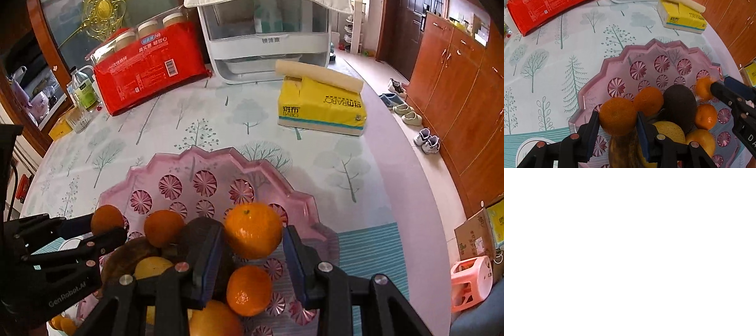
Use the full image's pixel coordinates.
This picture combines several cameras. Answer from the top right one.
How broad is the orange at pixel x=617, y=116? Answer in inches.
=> About 1.4in.
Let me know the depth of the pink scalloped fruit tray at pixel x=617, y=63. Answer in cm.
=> Close to 15.5cm.
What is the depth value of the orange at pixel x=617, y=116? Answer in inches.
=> About 4.1in.
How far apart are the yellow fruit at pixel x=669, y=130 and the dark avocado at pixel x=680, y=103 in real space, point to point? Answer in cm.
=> I get 4.5cm.
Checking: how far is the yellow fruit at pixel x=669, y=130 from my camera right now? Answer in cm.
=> 11.8cm from the camera.
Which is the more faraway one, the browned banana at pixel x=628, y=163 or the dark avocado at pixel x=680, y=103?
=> That's the dark avocado.
